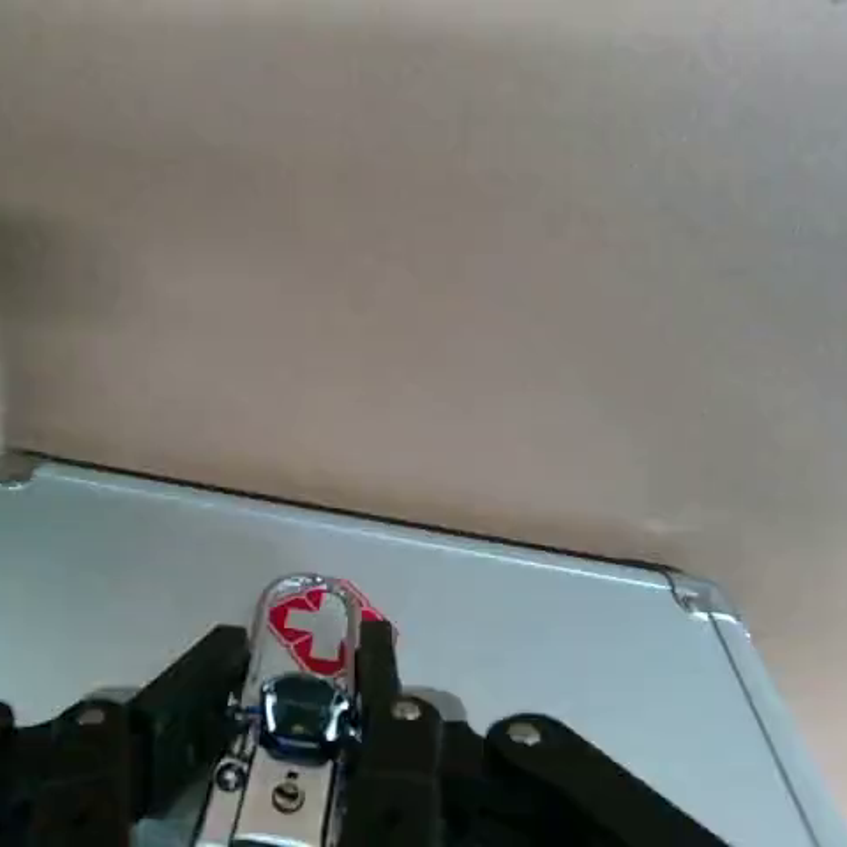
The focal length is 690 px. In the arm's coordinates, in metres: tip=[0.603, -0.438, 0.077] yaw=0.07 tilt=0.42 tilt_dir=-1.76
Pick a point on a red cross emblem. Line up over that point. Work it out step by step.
Red cross emblem: pixel (311, 627)
Where the gripper would land: (300, 655)
Error right in the picture ≈ 0.000 m
Error up in the picture ≈ -0.006 m, after correcting for the viewing angle (in raw pixels, the point is above the landing spot)
Picture right, in the arm's axes = (cos(yaw), sin(yaw)) = (cos(0.07), sin(0.07)) = (0.998, 0.070)
Picture up, in the arm's axes = (-sin(yaw), cos(yaw)) = (-0.070, 0.998)
Move = error right × picture right + error up × picture up = 0.000 × (0.998, 0.070) + (-0.006) × (-0.070, 0.998) = (0.000, -0.006) m
New position = tip + move = (0.603, -0.438) + (0.000, -0.006) = (0.603, -0.444) m
Distance to move = √(0.000² + (-0.006)²) = 0.006 m
Lined up to begin with (within 0.02 m)? 0.006 < 0.02, so yes
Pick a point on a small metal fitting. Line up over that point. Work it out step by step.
Small metal fitting: pixel (300, 680)
Where the gripper would land: (300, 655)
Error right in the picture ≈ 0.003 m
Error up in the picture ≈ 0.009 m, after correcting for the viewing angle (in raw pixels, the point is below the landing spot)
Picture right, in the arm's axes = (cos(yaw), sin(yaw)) = (cos(0.07), sin(0.07)) = (0.998, 0.070)
Picture up, in the arm's axes = (-sin(yaw), cos(yaw)) = (-0.070, 0.998)
Move = error right × picture right + error up × picture up = 0.003 × (0.998, 0.070) + 0.009 × (-0.070, 0.998) = (0.002, 0.009) m
New position = tip + move = (0.603, -0.438) + (0.002, 0.009) = (0.605, -0.429) m
Distance to move = √(0.002² + 0.009²) = 0.009 m
Lined up to begin with (within 0.02 m)? 0.009 < 0.02, so yes
